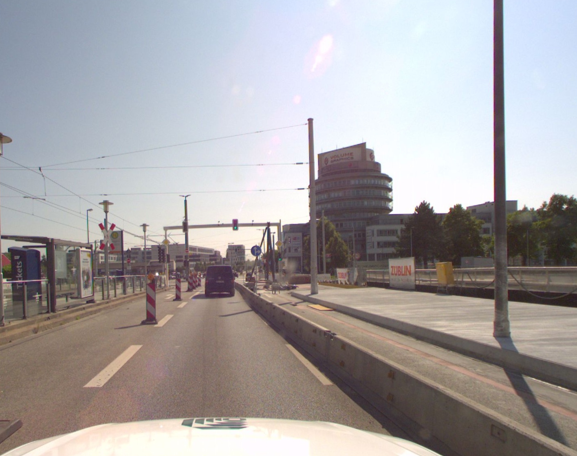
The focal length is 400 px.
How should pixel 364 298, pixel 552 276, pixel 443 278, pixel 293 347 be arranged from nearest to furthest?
pixel 293 347 < pixel 552 276 < pixel 364 298 < pixel 443 278

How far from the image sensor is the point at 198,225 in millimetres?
36579

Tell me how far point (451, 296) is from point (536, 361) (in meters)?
10.9

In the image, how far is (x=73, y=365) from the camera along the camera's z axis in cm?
574

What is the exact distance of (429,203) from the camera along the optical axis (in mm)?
86639

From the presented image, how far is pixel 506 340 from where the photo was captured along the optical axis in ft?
25.2

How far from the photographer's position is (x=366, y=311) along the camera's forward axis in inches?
513

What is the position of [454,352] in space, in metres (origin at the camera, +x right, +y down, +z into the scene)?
(3.02, 2.36, 8.08)

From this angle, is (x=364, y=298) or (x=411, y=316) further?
(x=364, y=298)

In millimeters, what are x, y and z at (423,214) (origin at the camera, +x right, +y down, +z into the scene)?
(24837, -2099, 84241)

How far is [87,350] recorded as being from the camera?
271 inches

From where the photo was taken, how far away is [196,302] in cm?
1861

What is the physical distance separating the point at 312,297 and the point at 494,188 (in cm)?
1269

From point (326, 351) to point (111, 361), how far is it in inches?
141

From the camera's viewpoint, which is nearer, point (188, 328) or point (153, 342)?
point (153, 342)

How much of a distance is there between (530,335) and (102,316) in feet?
37.9

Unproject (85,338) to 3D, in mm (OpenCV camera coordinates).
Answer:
(-4628, 2465, 8106)

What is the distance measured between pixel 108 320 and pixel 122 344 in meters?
4.31

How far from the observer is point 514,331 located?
8.68 metres

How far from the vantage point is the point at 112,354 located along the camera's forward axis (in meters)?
6.57

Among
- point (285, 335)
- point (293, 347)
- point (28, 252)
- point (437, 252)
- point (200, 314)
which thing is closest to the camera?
point (293, 347)

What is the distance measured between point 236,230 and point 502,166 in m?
29.7
